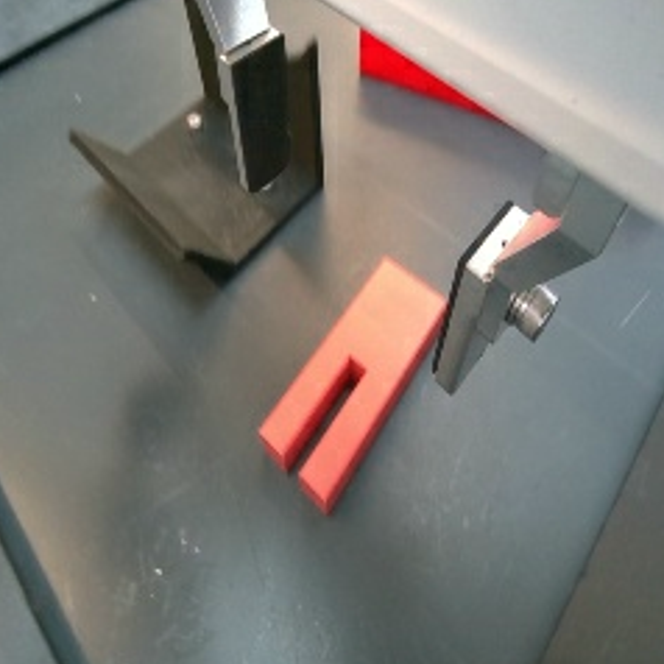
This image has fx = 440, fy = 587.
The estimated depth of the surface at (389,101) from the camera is 33.1 cm.
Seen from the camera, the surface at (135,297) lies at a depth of 25.6 cm.
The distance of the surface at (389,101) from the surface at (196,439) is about 23.5 cm.
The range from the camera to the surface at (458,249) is 26.2 cm.
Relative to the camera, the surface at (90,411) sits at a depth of 22.3 cm.
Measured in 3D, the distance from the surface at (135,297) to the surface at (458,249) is 19.4 cm.
